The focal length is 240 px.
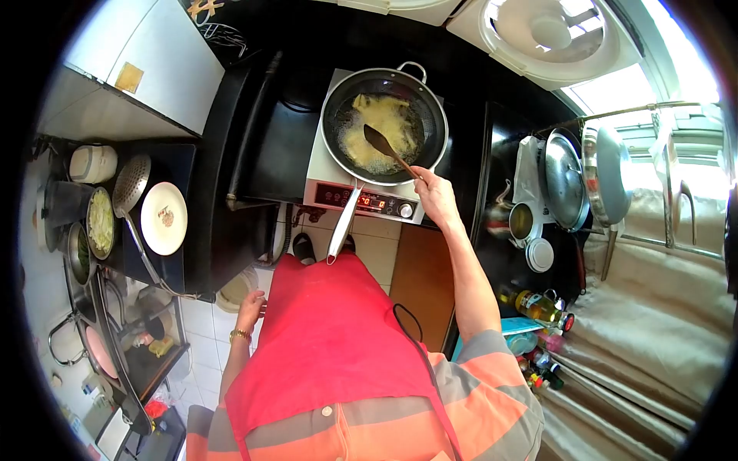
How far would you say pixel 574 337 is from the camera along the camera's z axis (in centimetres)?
59.7

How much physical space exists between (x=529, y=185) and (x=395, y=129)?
0.487m

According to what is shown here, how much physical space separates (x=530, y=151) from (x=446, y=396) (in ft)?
2.386

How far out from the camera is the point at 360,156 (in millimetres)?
601

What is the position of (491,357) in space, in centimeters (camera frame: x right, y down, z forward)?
(15.8, 17.1, 28.4)

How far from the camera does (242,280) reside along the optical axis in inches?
43.91

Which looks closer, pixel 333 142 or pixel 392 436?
pixel 392 436

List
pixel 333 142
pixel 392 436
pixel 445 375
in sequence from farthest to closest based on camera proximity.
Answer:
pixel 333 142 > pixel 445 375 > pixel 392 436

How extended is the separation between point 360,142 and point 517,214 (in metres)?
0.534

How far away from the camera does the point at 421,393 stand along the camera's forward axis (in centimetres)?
20.6

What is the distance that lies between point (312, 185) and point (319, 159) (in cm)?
7.3

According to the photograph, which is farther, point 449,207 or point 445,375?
point 449,207

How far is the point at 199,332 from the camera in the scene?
4.147 feet

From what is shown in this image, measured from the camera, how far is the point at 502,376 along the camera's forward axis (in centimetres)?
24.3

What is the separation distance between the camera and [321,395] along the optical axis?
189 mm

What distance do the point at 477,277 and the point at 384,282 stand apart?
1.199 m

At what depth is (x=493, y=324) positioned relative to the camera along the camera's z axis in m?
0.401

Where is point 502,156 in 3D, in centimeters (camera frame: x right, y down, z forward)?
(43.1, -29.4, 73.2)

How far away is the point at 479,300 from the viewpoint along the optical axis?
0.414 metres

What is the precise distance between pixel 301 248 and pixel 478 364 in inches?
48.36

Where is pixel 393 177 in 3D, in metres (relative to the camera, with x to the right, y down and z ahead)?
(0.031, -0.166, 0.635)

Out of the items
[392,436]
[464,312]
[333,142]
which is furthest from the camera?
[333,142]

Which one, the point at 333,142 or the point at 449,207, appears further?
the point at 333,142
